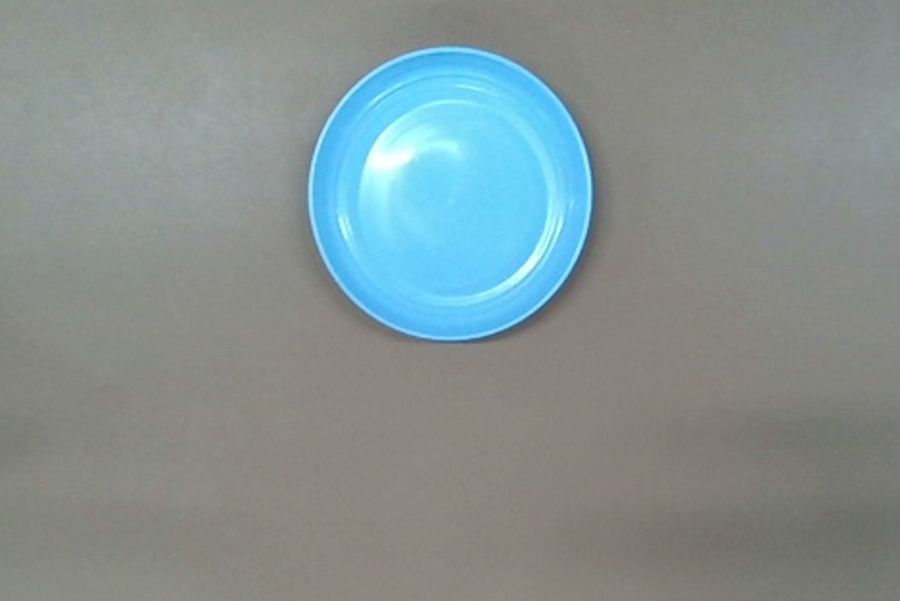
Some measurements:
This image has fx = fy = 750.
[request] What does the plate at <451, 185> measure across in cm? Number only.
[reply] 20
[request] please estimate depth for the plate at <451, 185>
Measure in cm. Number only.
[reply] 53
